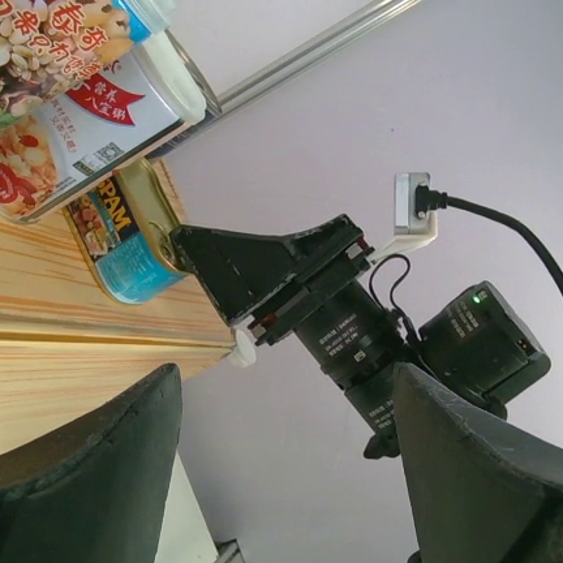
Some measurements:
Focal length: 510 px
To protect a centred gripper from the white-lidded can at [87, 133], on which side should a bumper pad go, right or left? left
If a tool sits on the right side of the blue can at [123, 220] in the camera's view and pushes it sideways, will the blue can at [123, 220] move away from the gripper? yes
